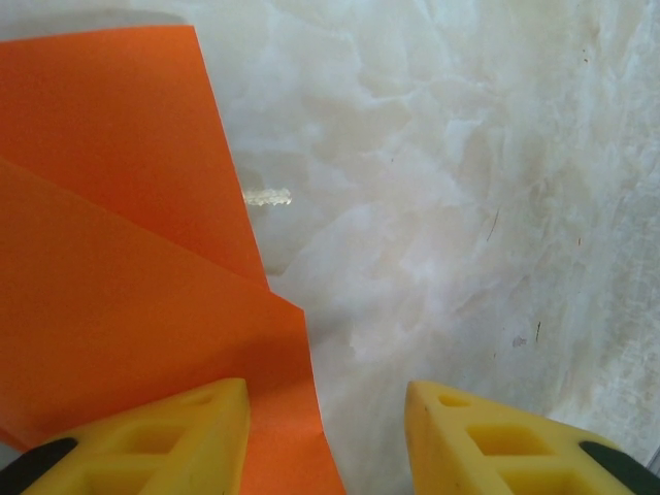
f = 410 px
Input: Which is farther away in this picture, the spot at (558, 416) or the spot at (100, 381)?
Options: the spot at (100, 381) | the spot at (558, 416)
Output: the spot at (558, 416)
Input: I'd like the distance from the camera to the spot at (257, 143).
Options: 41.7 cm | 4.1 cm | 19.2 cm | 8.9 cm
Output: 8.9 cm
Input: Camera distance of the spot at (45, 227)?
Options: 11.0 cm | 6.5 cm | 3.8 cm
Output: 6.5 cm
